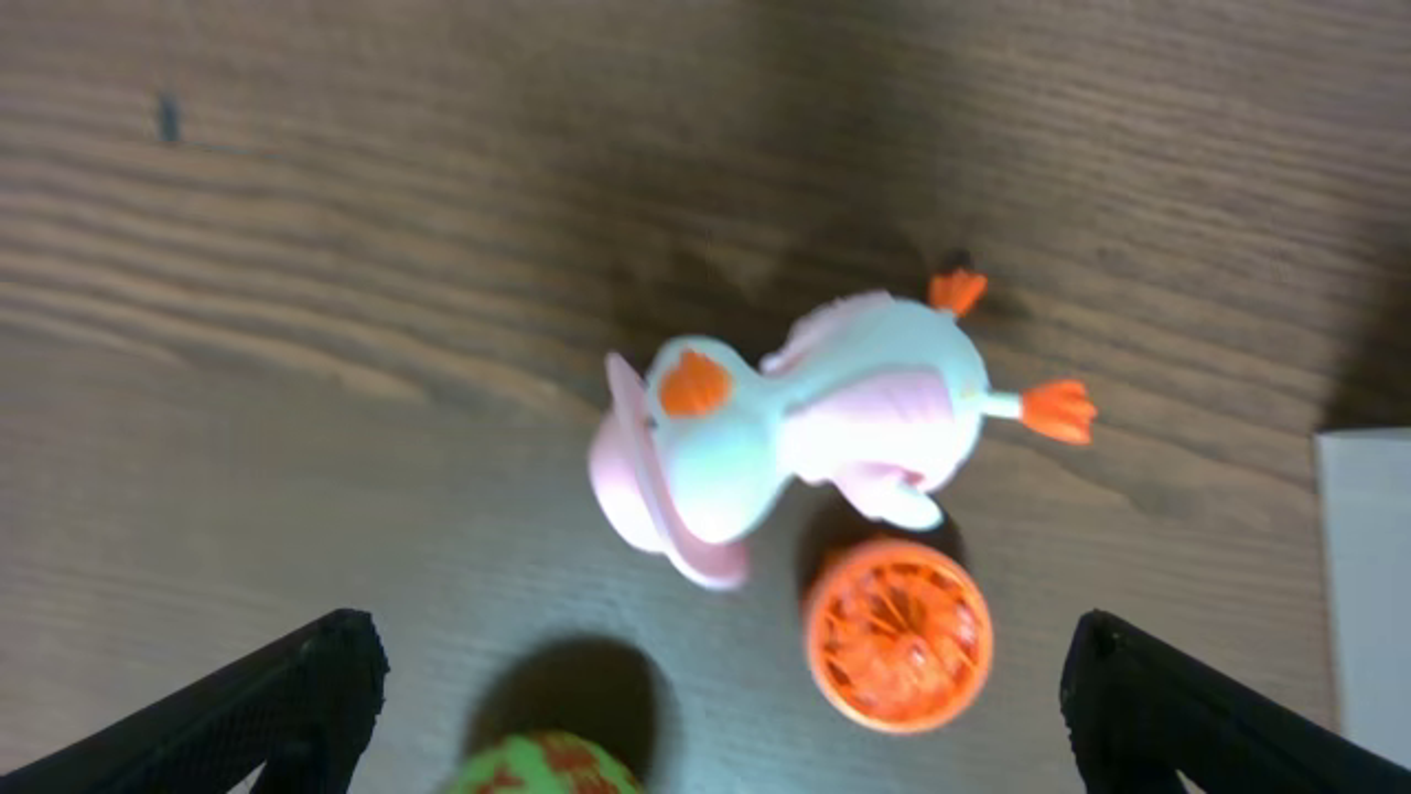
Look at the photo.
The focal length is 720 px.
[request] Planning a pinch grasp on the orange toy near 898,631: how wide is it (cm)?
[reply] 5.1 centimeters
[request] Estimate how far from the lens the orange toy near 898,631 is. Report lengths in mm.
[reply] 197 millimeters
